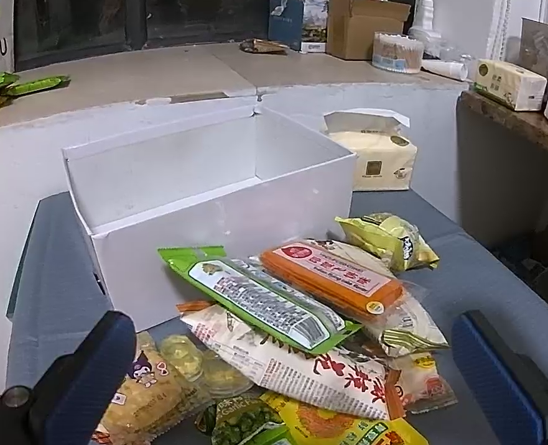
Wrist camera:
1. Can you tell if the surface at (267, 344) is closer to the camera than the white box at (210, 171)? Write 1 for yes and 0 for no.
1
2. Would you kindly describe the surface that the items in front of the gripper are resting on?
They are resting on a blue-grey covered surface next to a pale ledge.
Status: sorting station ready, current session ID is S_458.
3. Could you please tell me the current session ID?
S_458
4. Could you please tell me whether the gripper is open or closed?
It is open.
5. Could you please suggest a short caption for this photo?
Packaged snacks beside an open white box
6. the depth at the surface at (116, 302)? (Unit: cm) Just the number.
31.0
